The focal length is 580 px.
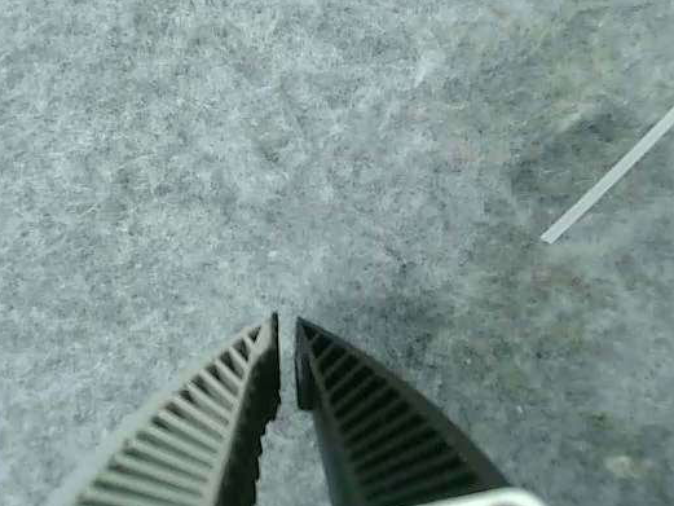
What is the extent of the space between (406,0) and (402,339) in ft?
0.305

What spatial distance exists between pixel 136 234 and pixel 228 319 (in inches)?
1.31

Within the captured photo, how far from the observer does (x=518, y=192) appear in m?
0.149

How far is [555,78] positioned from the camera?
0.156 m

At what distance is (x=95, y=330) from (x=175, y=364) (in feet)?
0.075

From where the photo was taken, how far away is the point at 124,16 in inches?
6.55

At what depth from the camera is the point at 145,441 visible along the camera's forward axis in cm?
9.6

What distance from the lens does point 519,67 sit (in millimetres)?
157

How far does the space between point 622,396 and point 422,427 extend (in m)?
0.067

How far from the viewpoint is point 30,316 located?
150 mm

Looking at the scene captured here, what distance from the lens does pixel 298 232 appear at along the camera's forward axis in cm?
15.0

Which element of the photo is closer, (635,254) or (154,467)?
(154,467)

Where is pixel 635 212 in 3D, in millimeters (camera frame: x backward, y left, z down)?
(-146, -75, -10)

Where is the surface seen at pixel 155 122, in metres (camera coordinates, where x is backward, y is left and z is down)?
(-0.159, 0.049, -0.035)

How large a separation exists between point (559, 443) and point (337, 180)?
8.4cm

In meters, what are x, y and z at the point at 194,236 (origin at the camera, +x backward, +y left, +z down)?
(-0.151, 0.037, -0.004)

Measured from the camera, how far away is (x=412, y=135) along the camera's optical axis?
15.4 cm

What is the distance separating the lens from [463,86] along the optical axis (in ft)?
0.514

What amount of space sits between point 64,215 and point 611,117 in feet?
0.476

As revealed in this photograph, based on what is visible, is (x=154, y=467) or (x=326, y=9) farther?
(x=326, y=9)
